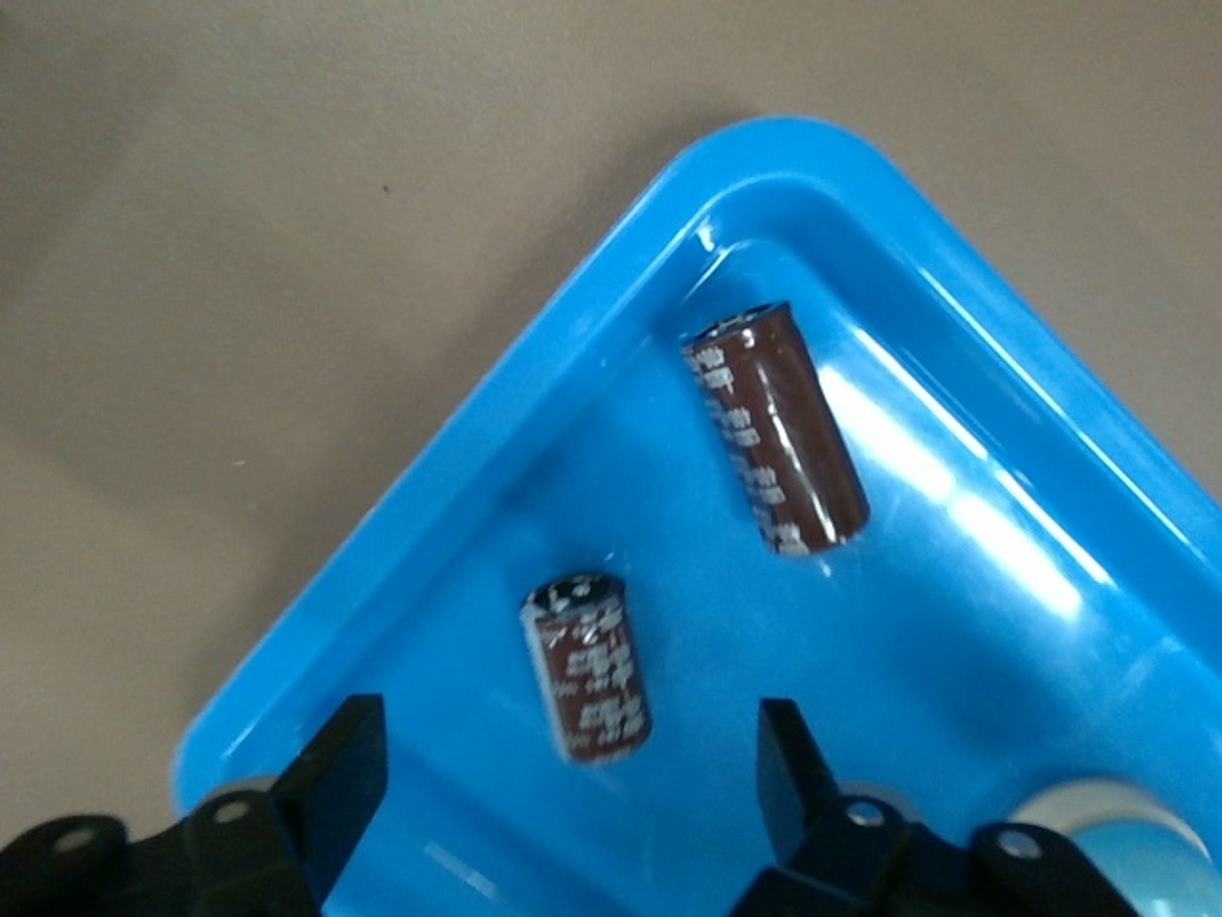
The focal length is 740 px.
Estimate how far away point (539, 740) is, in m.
0.236
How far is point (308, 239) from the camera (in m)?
0.200
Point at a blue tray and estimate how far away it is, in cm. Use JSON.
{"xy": [1012, 639], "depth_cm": 22.3}
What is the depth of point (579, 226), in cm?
19.8
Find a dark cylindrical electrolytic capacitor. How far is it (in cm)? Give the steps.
Pixel: (753, 367)
Opposite edges: (730, 452), (831, 411)
Size in the image = sqrt((831 - 730)^2 + (452 - 411)^2) = 109 px
Real size: about 2.7 cm
Distance from the camera = focal length * real size / size in the image = 740 * 2.7 / 109 = 18.3 cm
